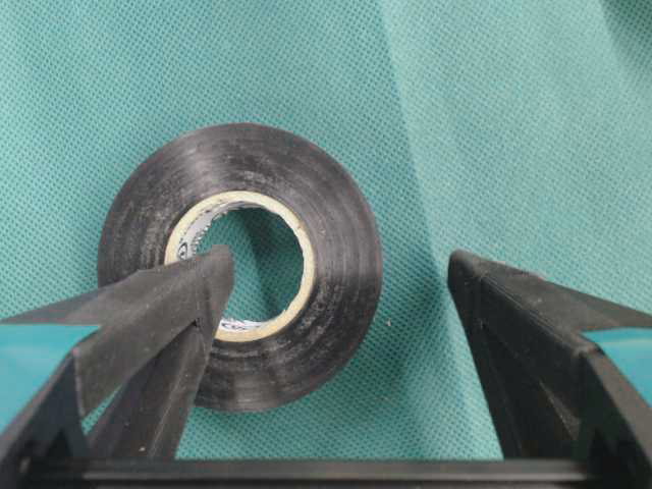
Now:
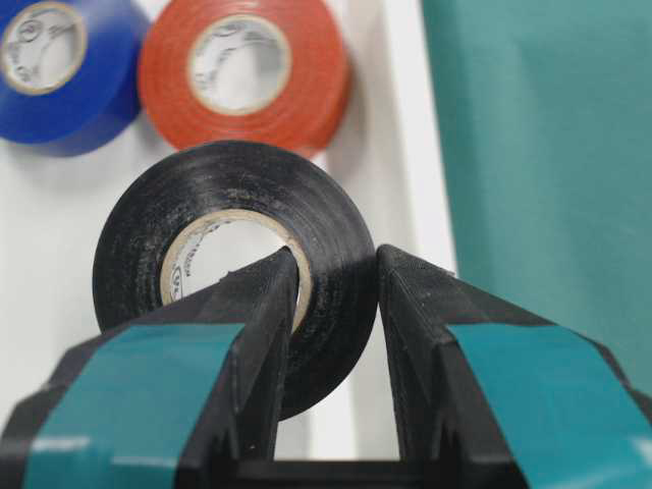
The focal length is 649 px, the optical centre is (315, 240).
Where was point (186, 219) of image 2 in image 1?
moved
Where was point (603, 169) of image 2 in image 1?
out of view
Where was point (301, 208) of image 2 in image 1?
moved
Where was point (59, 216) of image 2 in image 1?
out of view
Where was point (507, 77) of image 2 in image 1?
out of view
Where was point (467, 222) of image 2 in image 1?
out of view
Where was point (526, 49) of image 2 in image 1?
out of view
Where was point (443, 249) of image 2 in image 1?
out of view
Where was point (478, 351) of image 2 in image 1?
on the gripper
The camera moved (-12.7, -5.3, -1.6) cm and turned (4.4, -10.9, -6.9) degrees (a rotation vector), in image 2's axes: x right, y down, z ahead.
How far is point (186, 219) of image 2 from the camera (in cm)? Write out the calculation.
Match in image 1: it moved, so can't triangulate
Estimated depth ~ 14.2 cm
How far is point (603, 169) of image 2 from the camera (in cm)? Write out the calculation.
Match in image 1: out of view, so can't triangulate
Estimated depth ~ 21.7 cm
